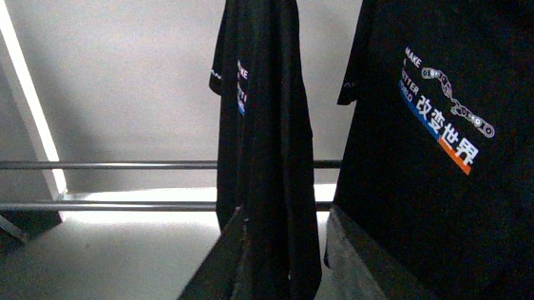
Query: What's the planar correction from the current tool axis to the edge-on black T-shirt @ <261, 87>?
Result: right by 0.3 centimeters, down by 6.4 centimeters
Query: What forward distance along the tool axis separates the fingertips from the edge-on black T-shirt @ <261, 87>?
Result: approx. 23.1 centimeters
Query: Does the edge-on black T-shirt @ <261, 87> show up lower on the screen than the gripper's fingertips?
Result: no
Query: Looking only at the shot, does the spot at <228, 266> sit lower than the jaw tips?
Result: yes
